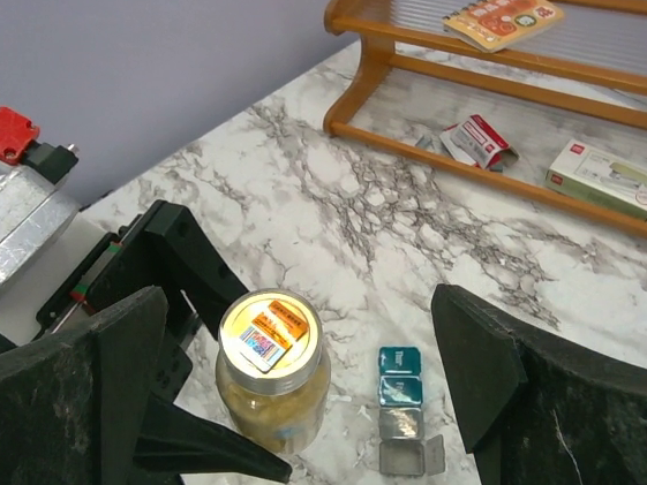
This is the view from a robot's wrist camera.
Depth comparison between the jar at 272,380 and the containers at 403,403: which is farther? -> the containers
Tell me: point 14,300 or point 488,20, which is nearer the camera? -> point 14,300
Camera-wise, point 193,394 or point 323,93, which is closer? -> point 193,394
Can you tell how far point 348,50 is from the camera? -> approx. 77.2 cm
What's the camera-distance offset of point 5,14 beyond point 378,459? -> approx. 8.5 cm
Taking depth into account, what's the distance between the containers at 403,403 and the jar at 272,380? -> approx. 28.3 cm
